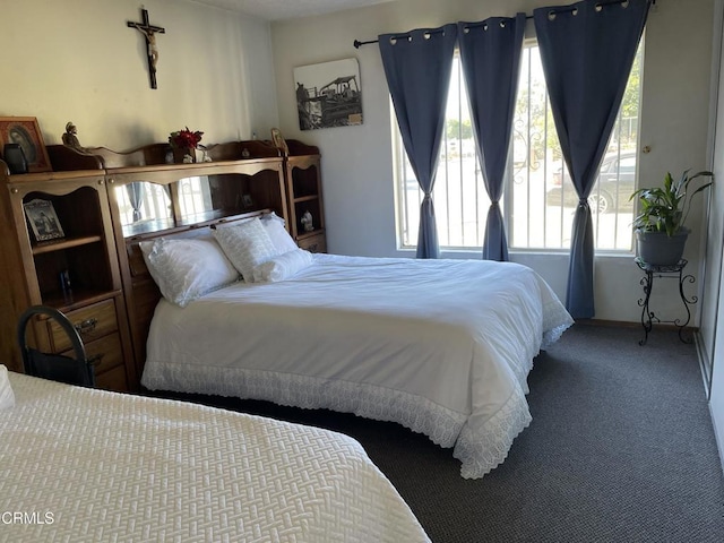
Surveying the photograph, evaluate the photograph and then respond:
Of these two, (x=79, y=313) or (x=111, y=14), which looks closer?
(x=79, y=313)

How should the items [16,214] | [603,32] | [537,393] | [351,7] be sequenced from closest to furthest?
[16,214] < [537,393] < [603,32] < [351,7]

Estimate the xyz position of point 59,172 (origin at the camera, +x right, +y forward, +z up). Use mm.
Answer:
(-1504, 2588, 492)

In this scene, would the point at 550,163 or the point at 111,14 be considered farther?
the point at 550,163

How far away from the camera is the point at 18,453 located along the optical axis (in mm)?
1379

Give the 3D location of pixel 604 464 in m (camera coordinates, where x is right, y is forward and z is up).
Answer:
(1.06, 2.27, -0.84)

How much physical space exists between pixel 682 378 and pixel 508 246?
5.32 ft

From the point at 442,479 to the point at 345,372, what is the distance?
2.18ft

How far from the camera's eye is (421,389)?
7.78ft

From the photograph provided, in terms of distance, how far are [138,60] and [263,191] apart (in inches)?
51.6

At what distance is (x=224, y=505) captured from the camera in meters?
1.13

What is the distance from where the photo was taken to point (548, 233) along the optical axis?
4.13 meters

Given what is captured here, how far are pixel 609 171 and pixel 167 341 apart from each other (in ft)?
10.7

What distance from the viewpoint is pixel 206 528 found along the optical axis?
106cm

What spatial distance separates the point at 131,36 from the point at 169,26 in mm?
367

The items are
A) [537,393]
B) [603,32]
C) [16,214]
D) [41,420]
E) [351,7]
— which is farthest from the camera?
[351,7]

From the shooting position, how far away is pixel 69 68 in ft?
10.00

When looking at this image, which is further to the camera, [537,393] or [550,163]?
[550,163]

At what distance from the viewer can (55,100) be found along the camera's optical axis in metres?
2.98

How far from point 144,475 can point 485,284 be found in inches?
81.9

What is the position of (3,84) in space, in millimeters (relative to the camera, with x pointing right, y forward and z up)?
(-1875, 2727, 980)

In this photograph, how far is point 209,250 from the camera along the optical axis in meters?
3.29

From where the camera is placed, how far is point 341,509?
3.86 feet
